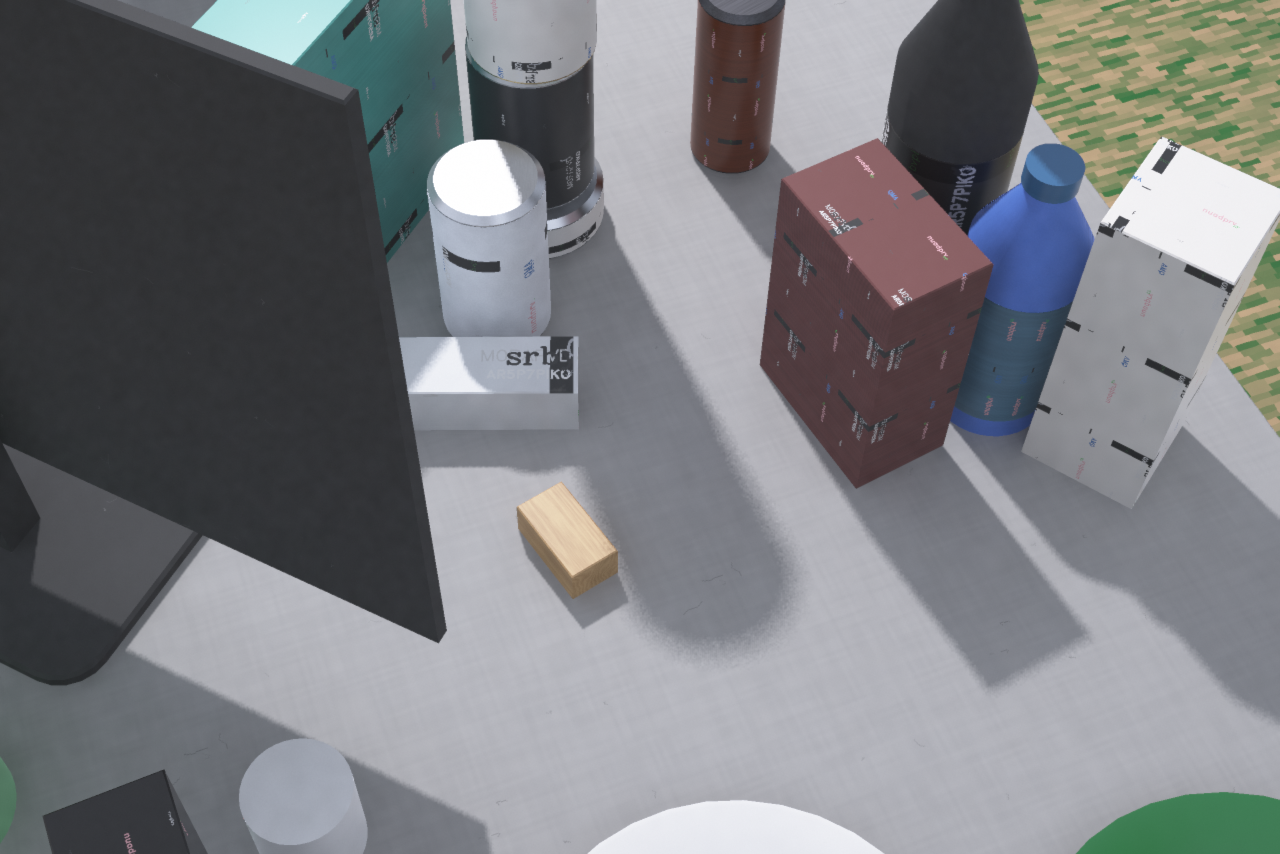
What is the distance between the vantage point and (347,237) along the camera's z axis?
0.590 m

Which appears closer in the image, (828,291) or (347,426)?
(347,426)

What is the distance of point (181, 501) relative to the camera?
83.6 cm

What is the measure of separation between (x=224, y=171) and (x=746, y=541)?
0.440 metres

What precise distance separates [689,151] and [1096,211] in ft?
0.880

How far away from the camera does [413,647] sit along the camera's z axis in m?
0.910

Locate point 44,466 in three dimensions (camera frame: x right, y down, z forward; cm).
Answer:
(-33.8, 2.2, 96.2)

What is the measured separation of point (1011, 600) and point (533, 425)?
289 millimetres

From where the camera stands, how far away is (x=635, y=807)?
2.817ft

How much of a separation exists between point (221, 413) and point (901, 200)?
1.205 ft

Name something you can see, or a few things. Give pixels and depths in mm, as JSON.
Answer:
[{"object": "box", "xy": [870, 310], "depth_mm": 864}, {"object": "can", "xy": [491, 240], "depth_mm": 938}]

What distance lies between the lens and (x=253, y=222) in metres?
0.610

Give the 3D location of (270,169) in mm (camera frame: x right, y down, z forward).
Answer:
(-126, -88, 580)

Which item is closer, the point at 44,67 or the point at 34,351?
the point at 44,67

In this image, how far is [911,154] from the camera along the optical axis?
926mm

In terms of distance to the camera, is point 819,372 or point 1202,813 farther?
point 819,372

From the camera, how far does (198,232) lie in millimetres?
633

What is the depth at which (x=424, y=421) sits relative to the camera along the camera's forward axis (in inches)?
38.76
